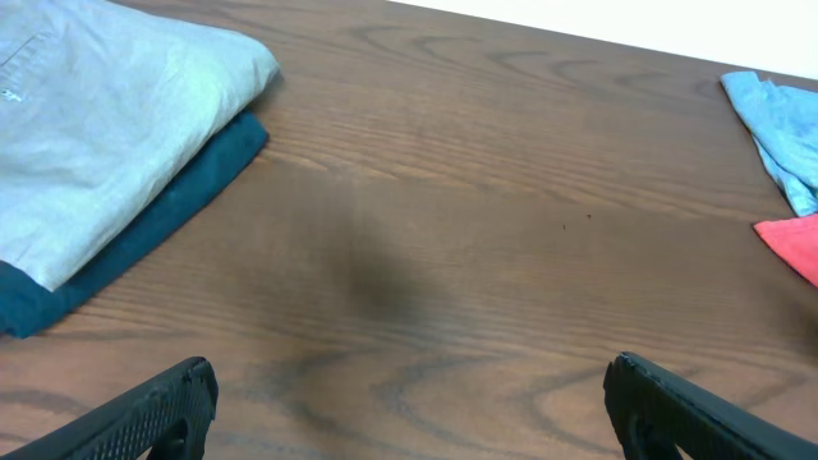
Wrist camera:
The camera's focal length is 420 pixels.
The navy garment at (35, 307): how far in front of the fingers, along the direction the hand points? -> About 16.0 centimeters.
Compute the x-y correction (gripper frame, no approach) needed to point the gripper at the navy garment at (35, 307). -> Left: 26.1 centimeters, down: 10.1 centimeters.
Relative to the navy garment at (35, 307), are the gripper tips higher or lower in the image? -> Lower.
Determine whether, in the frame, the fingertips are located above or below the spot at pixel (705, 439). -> Above.
